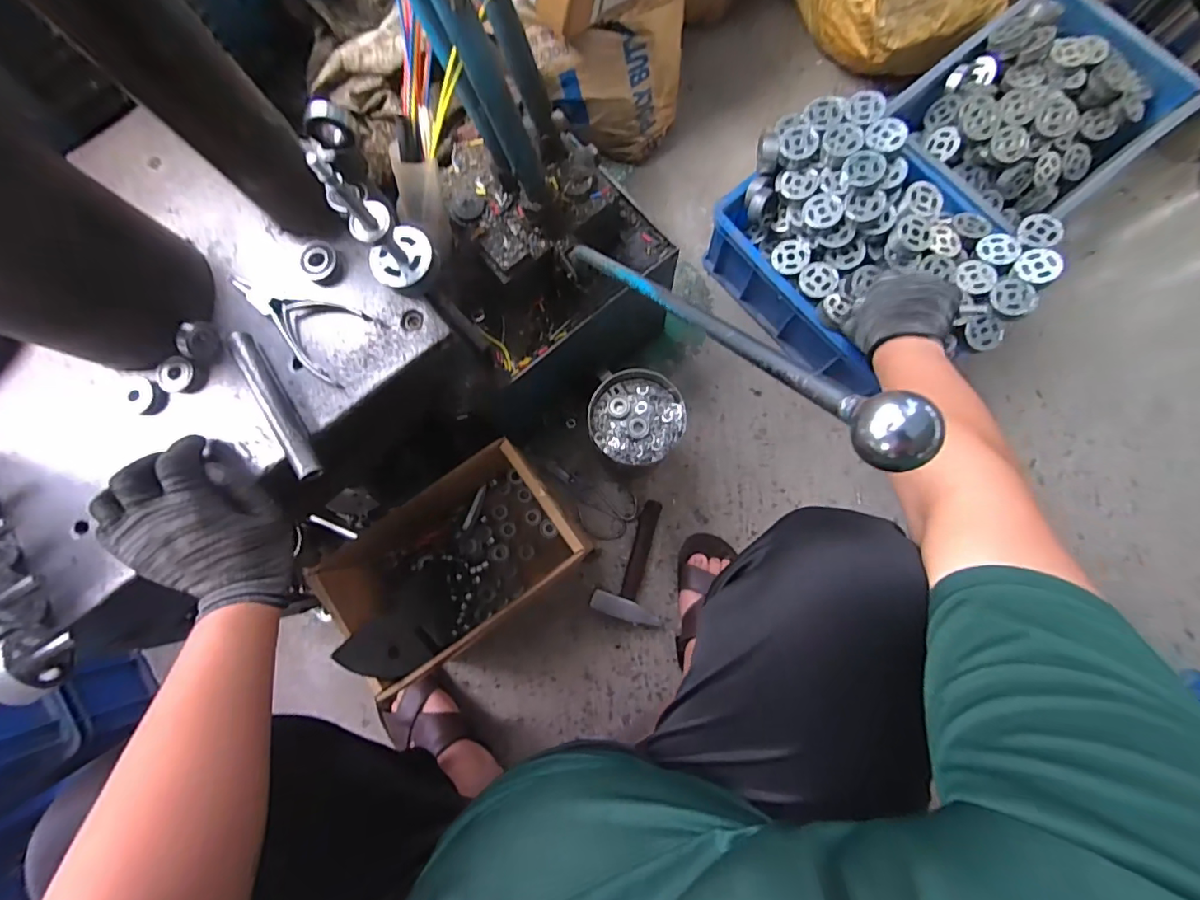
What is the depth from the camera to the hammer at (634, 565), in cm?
81.8
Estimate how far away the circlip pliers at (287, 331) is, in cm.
44.3
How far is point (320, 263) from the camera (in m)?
0.446
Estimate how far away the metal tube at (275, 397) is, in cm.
42.5
